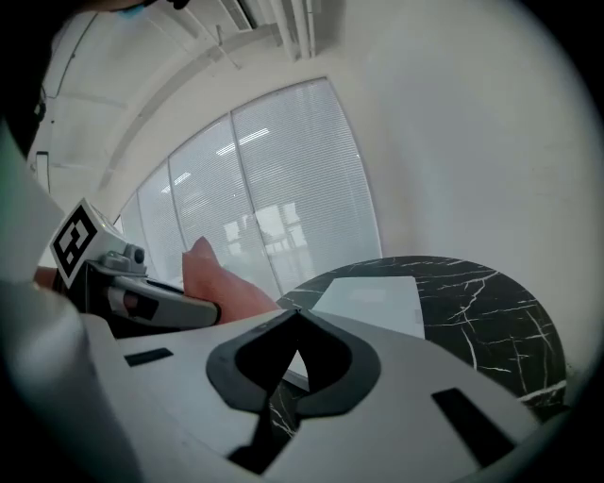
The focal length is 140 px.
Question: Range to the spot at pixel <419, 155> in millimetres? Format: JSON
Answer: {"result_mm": 857}

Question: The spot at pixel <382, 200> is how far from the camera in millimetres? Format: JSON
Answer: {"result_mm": 1131}

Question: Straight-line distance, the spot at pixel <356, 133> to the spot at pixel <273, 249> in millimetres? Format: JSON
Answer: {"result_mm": 1355}

